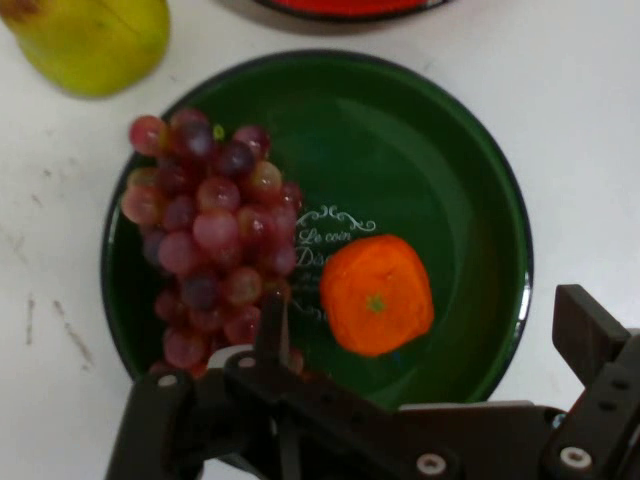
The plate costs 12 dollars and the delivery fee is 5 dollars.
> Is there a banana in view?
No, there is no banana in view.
> the depth at the spot at column 540, row 242 in inches? Number only.
12.9
> Distance from camera to the green plate at column 449, row 130: does it exceed 20 in?
nope
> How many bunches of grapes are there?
One bunch
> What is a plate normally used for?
A plate is normally used for serving or holding food.
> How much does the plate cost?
The plate costs 12 dollars.
> the depth at the spot at column 146, row 313 in inches? Number only.
12.8
